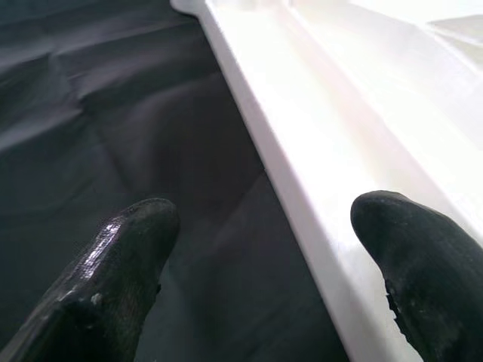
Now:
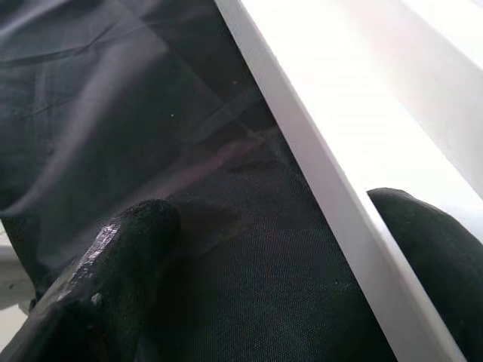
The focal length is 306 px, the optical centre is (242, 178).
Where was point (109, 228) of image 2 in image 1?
on the gripper
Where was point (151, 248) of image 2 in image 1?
on the gripper
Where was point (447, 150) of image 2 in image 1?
out of view
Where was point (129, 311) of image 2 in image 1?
on the gripper
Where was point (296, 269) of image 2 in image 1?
moved
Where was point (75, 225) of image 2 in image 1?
out of view
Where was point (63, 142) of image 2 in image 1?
out of view
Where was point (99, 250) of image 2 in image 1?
on the gripper
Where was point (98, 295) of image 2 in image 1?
on the gripper
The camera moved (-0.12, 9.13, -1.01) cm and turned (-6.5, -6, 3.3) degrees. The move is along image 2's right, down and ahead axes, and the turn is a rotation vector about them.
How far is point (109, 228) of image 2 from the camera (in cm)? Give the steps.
In image 1: it moves with the camera, so can't triangulate
Depth by eye ≈ 7.4 cm
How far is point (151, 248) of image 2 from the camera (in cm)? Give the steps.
In image 1: it moves with the camera, so can't triangulate
Depth by eye ≈ 7.7 cm
